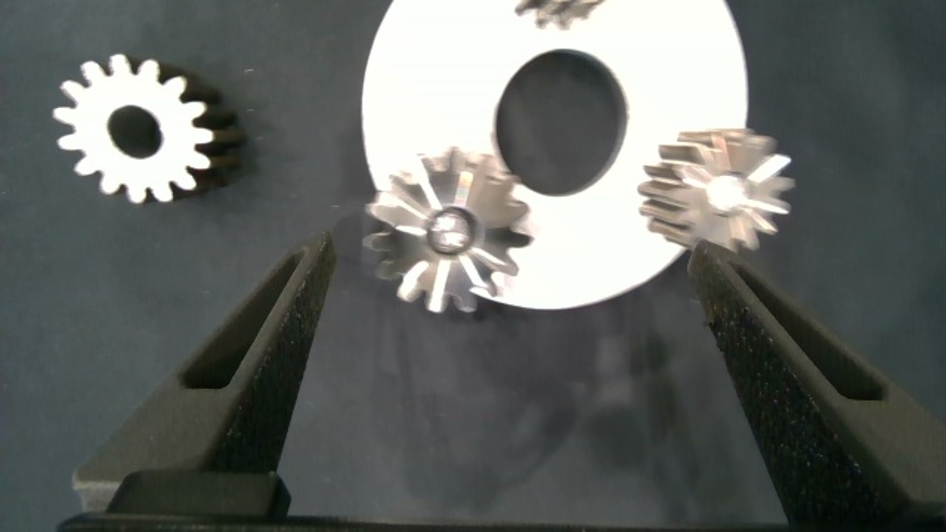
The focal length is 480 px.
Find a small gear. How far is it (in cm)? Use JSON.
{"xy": [152, 132], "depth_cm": 14.8}
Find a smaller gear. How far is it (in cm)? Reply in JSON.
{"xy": [714, 186], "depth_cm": 15.7}
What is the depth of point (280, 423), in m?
0.091
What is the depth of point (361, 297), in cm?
18.5
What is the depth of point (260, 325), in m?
0.092
